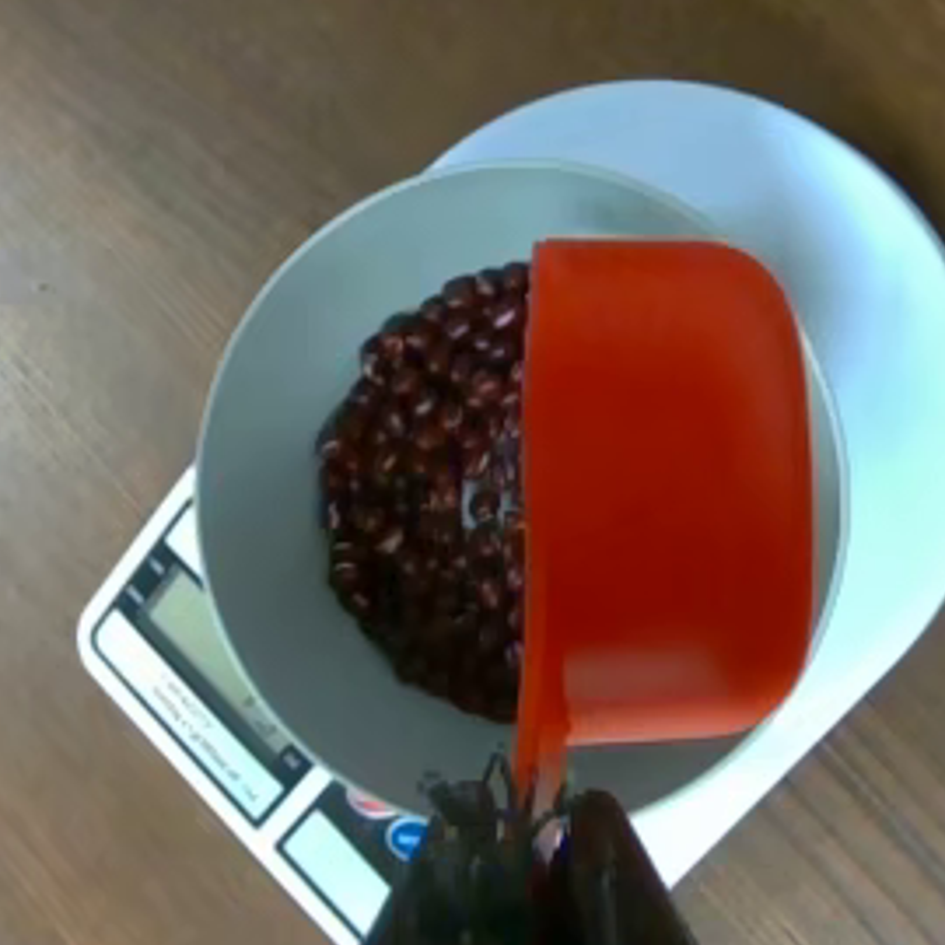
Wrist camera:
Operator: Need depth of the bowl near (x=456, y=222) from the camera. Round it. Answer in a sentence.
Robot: Along the camera's viewing axis, the bowl near (x=456, y=222) is 22 cm out.
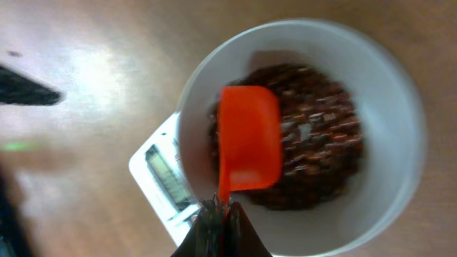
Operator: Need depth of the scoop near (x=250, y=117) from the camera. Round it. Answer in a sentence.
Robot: Along the camera's viewing axis, the scoop near (x=250, y=117) is 12 cm out.
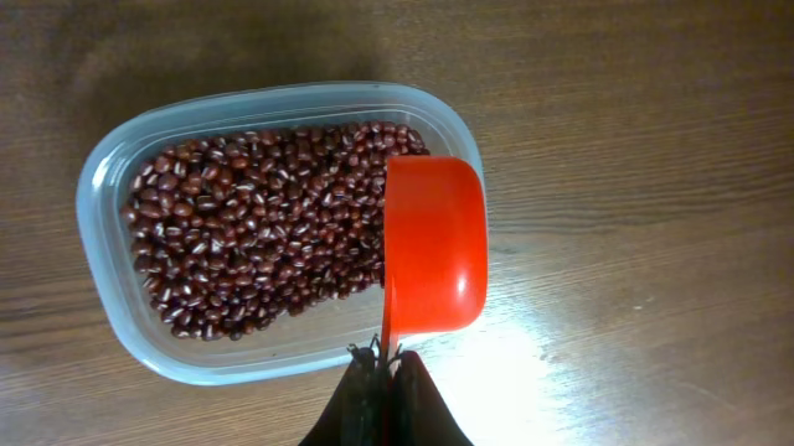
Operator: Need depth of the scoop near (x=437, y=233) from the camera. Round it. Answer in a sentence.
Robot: Along the camera's viewing axis, the scoop near (x=437, y=233) is 11 cm out.
